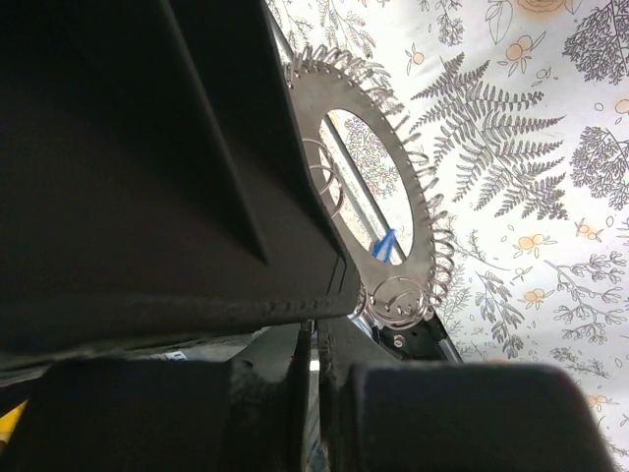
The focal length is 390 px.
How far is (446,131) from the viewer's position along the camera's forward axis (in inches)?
12.29

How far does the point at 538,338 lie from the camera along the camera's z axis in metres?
0.38

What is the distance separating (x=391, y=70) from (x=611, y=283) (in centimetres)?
25.6

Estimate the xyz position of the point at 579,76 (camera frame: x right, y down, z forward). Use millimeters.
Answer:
(178, -112, 259)

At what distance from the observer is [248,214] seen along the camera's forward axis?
0.201 ft

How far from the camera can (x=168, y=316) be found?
45mm

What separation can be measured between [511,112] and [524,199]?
0.237 feet

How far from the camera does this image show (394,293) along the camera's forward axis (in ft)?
0.53

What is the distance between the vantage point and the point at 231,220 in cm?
6.1

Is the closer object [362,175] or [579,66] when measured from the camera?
[579,66]

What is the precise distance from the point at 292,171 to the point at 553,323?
1.227 ft

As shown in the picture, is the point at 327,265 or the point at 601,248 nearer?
the point at 327,265

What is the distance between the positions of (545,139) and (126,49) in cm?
31.3

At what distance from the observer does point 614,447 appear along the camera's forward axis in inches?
16.02

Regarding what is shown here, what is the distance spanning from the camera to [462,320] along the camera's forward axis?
40.2 centimetres

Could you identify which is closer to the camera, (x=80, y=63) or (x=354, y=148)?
(x=80, y=63)

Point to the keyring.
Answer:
(316, 90)

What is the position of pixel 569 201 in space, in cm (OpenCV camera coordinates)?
(19.9, -3.1, 30.1)
